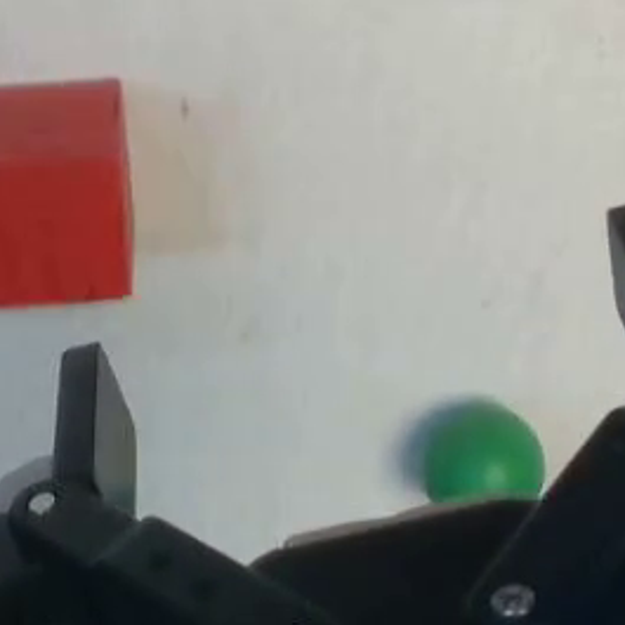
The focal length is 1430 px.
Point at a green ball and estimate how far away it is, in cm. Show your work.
Position in the image: (475, 451)
Endpoints: (426, 453), (541, 447)
Size in pixels = sqrt((541 - 426)^2 + (453 - 447)^2) = 115 px
Real size ≈ 4.0 cm
Depth = focal length * real size / size in pixels = 1430 * 4.0 / 115 = 49.7 cm
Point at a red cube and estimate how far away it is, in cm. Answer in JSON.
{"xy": [41, 187], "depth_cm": 40.6}
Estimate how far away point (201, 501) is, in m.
0.548
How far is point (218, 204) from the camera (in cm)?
46.6
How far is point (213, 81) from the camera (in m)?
0.439
